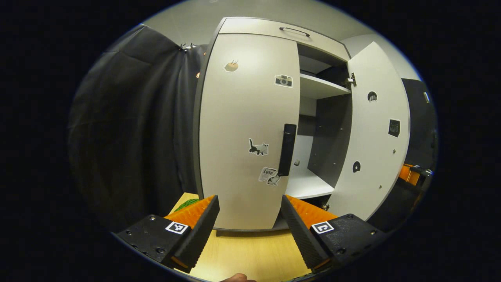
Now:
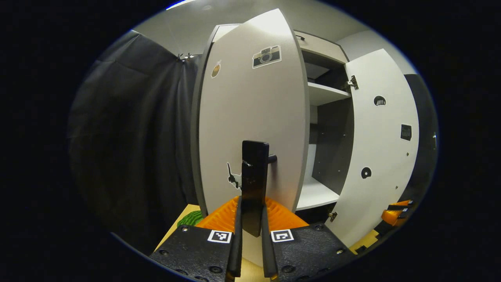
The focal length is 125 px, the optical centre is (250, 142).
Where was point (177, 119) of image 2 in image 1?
[178, 105]
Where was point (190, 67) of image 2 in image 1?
[191, 57]
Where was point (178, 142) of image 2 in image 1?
[178, 127]
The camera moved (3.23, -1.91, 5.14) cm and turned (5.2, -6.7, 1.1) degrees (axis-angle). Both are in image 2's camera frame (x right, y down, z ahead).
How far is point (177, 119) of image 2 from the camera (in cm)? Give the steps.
In image 1: (178, 105)
Lens distortion: too large to triangulate
Estimated depth ≈ 37.1 cm
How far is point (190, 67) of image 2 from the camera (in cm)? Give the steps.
In image 1: (191, 57)
Lens distortion: too large to triangulate
Estimated depth ≈ 34.7 cm
